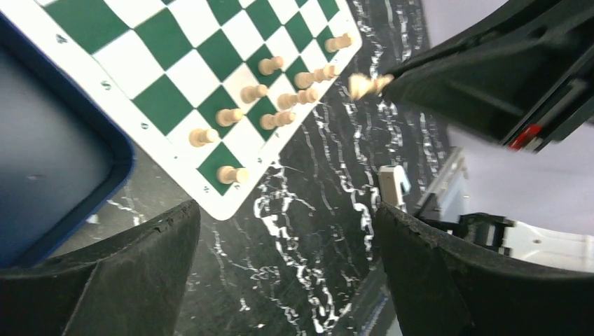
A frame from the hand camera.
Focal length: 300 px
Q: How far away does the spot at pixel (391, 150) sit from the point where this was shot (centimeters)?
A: 50.6
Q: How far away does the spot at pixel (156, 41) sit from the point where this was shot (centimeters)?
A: 23.8
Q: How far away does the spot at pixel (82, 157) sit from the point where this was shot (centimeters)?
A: 20.4
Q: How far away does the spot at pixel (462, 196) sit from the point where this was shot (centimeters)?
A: 75.9
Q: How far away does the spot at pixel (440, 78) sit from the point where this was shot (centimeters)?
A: 17.3
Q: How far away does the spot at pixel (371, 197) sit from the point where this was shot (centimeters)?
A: 46.4
